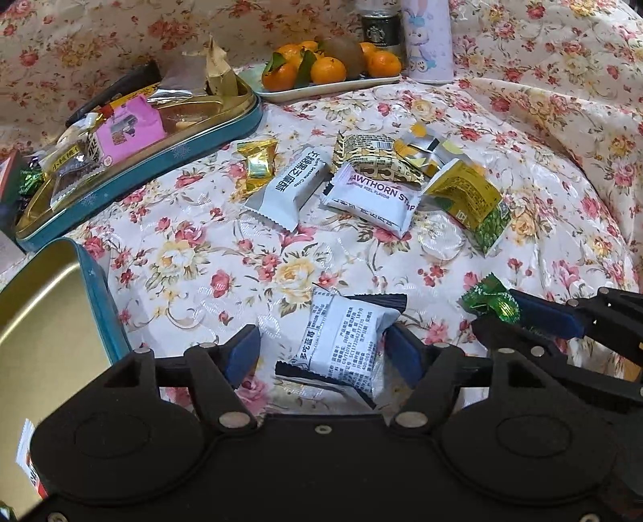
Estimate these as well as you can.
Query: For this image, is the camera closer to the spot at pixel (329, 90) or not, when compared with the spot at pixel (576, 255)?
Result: no
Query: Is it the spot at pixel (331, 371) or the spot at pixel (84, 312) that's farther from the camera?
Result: the spot at pixel (84, 312)
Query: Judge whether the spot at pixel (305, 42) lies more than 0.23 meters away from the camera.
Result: yes
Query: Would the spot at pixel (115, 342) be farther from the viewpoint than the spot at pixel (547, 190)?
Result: no
